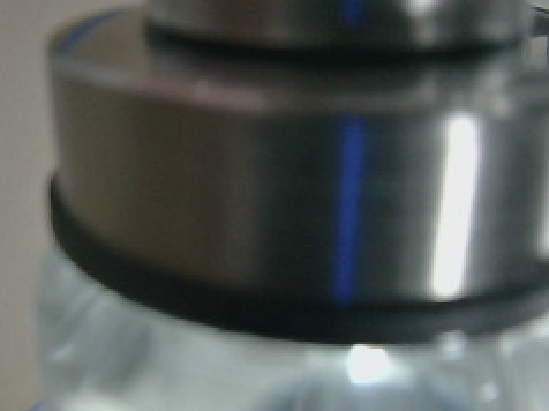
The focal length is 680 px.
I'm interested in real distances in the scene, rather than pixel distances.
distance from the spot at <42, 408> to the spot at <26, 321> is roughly 13 centimetres
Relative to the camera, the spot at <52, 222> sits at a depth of 39 centimetres.
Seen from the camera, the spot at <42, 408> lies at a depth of 55 centimetres.
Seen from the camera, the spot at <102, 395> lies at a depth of 28 centimetres.
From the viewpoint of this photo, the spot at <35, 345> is 48 centimetres away.
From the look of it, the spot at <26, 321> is 45 centimetres from the camera.
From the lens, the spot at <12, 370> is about 46 centimetres away.
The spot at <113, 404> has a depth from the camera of 28 centimetres.
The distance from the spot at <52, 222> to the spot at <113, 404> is 15 centimetres.
